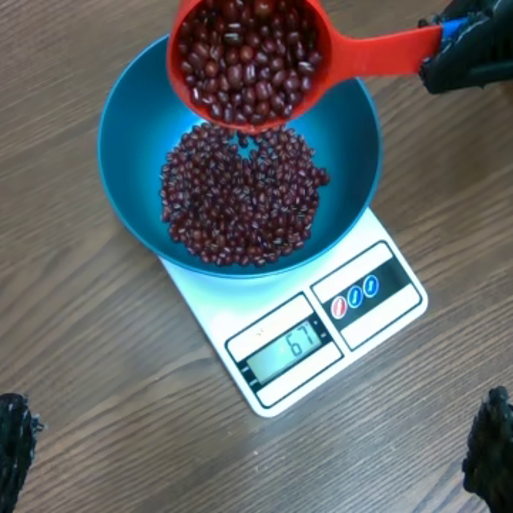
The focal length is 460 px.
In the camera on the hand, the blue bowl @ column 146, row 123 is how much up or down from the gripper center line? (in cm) Up by 1.6 centimeters.
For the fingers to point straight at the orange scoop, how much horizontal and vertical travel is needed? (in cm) Right by 4.9 centimeters and up by 6.3 centimeters.
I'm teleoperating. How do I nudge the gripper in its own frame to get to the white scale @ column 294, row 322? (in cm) Right by 2.5 centimeters, down by 11.4 centimeters and forward by 20.4 centimeters.
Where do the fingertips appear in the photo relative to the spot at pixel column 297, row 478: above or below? Above.
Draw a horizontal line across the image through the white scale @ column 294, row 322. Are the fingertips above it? No.
